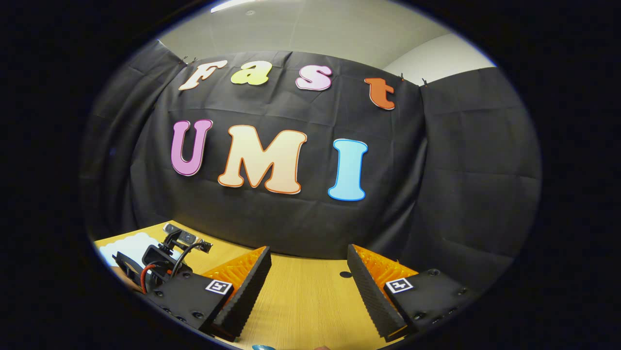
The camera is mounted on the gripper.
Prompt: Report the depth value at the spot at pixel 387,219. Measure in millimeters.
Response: 704mm

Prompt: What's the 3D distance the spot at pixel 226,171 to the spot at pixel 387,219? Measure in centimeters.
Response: 81.3cm

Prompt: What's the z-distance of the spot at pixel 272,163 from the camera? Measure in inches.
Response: 25.2in

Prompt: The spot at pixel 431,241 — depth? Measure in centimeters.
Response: 55.1cm

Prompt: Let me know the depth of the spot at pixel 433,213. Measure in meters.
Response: 0.597m

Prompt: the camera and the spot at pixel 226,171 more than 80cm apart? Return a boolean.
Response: False

